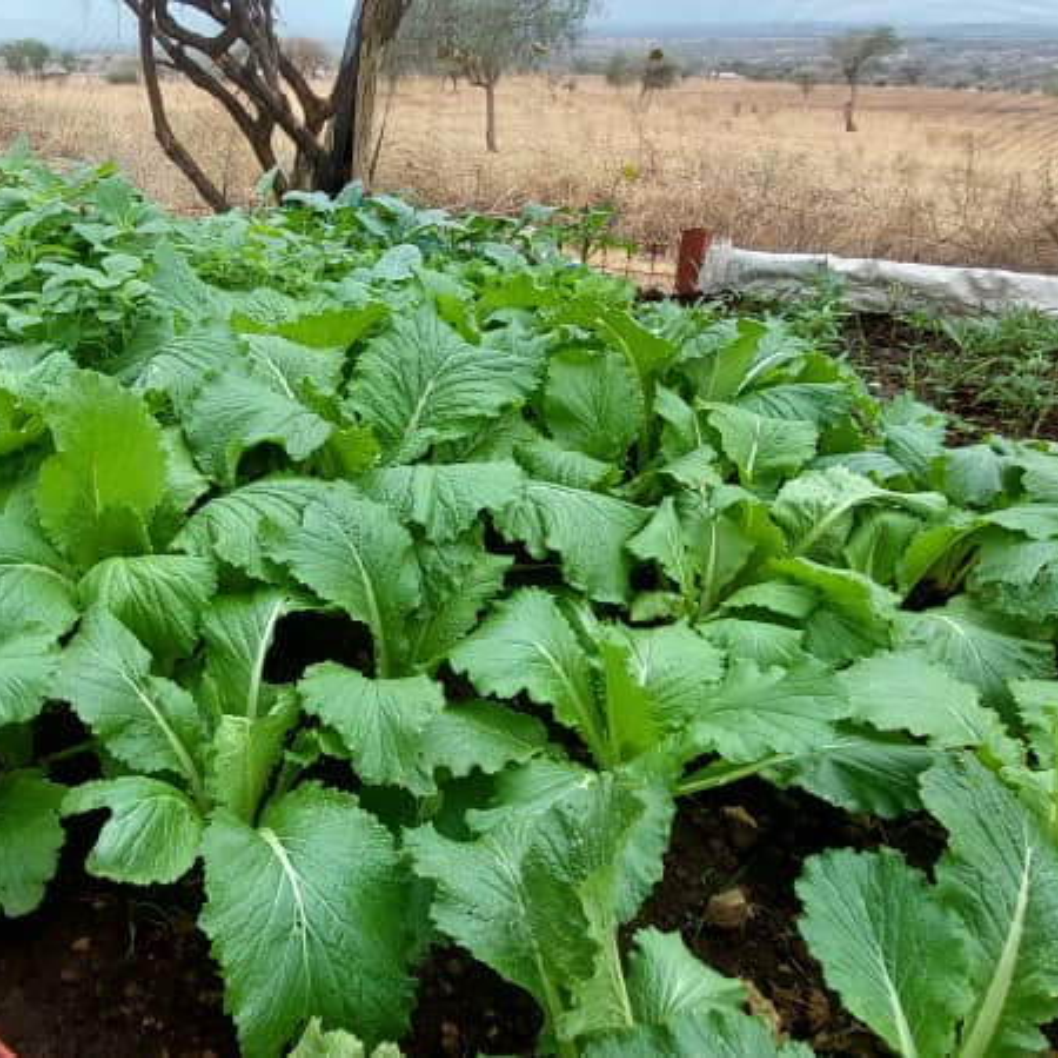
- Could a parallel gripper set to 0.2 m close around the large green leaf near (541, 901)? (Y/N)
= Y
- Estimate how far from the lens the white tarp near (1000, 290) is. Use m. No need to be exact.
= 2.8
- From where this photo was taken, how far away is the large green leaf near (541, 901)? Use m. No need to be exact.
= 0.8
